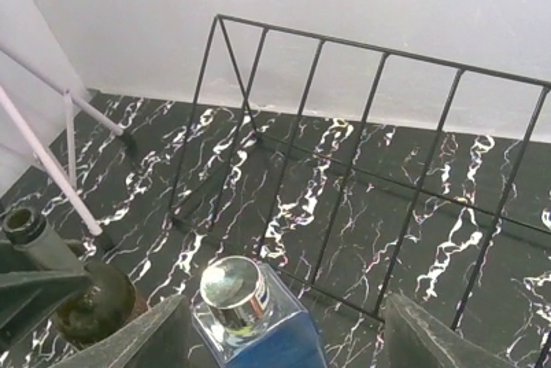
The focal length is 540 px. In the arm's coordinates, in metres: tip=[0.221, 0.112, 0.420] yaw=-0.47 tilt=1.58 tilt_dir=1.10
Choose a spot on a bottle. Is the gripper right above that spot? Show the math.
Bottle: pixel (261, 334)
Where the gripper would land: below the picture
Gap right in the picture ≈ -0.043 m
Gap up in the picture ≈ 0.072 m
Picture right, in the arm's axes = (cos(yaw), sin(yaw)) = (cos(-0.47), sin(-0.47)) = (0.892, -0.453)
Picture up, in the arm's axes = (-sin(yaw), cos(yaw)) = (0.453, 0.892)
Move = gap right × picture right + gap up × picture up = -0.043 × (0.892, -0.453) + 0.072 × (0.453, 0.892) = (-0.006, 0.084) m
Goal = tip + move = (0.221, 0.112) + (-0.006, 0.084) = (0.215, 0.196) m
Length of the move = √((-0.006)² + 0.084²) = 0.084 m
Lined up (within 0.02 m)? 0.084 ≥ 0.02, so no
